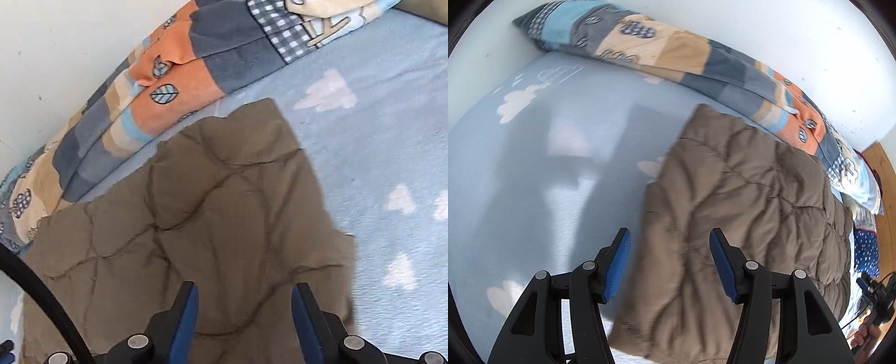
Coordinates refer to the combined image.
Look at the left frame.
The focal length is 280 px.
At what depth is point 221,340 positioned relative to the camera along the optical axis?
0.16 metres

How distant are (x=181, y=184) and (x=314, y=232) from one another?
0.377 feet

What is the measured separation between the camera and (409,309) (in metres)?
0.15

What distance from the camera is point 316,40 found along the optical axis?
1.315 ft

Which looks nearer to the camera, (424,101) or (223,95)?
(424,101)

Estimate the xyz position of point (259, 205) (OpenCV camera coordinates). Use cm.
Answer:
(2.5, 1.6, 18.9)

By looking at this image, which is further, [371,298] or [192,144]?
[192,144]

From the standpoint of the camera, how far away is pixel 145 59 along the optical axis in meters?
0.49

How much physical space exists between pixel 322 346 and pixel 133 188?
0.23 metres

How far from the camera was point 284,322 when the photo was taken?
137 mm

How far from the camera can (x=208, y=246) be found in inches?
7.44

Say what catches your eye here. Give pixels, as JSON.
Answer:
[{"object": "black cable", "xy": [2, 253]}, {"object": "beige soft toy", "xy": [447, 6]}]

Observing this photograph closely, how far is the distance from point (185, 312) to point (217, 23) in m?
0.46

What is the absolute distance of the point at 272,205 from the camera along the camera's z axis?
0.603ft

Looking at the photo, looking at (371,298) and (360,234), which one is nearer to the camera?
(371,298)

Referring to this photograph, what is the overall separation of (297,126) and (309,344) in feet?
1.02

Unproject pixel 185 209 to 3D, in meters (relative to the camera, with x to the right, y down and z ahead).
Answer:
(-0.031, 0.022, 0.219)

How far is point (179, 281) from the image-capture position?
188mm
